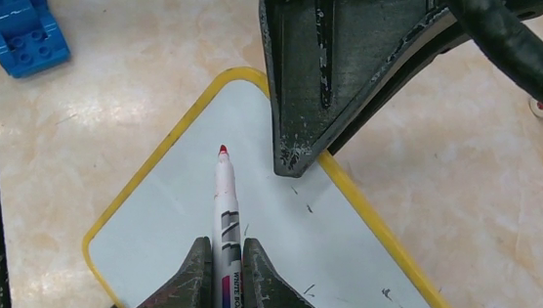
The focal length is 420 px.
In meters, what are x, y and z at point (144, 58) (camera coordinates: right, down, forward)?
(-0.119, -0.088, 0.393)

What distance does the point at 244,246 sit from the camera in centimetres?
12.6

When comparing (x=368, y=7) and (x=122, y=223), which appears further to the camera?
(x=122, y=223)

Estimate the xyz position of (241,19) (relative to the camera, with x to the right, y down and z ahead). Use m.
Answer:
(-0.031, -0.132, 0.428)

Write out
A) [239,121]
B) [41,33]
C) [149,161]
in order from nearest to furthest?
1. [239,121]
2. [149,161]
3. [41,33]

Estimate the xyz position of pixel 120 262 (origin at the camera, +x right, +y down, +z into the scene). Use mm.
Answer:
(-106, 76, 283)

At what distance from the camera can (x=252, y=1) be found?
0.436 meters

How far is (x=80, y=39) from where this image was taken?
1.264 ft

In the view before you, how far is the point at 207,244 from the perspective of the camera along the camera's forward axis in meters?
0.126

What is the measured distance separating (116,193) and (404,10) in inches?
10.89

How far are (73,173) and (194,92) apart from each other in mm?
129

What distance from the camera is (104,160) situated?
356 mm

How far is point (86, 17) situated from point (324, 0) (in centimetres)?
30.8

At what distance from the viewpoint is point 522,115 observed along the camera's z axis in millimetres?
467

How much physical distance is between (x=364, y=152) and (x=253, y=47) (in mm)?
148

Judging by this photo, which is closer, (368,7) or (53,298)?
(368,7)

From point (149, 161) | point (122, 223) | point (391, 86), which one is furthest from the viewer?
point (122, 223)

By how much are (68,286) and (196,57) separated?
233 mm

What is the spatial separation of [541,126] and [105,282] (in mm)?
459

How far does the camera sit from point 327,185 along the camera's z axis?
0.198 metres

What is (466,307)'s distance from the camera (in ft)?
1.274

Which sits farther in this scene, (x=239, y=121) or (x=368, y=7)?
(x=239, y=121)

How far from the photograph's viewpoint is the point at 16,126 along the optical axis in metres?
0.349
